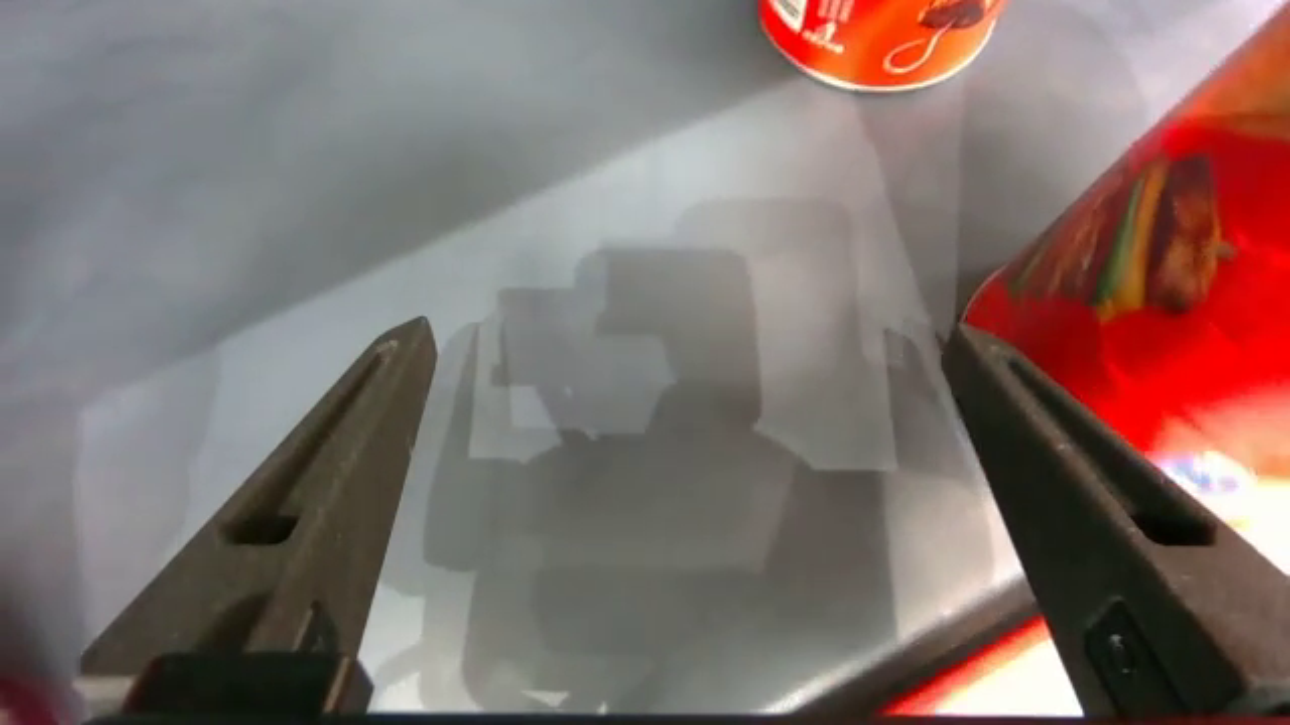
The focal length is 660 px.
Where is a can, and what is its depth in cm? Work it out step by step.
Position in the image: (871, 43)
Opposite edges: (775, 45), (984, 45)
Apparent size = 984 - 775 = 209 px
Real size ~ 5.3 cm
Distance from the camera = focal length * real size / apparent size = 660 * 5.3 / 209 = 16.7 cm
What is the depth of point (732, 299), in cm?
15.5
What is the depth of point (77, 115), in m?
0.19
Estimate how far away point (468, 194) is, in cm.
17.1
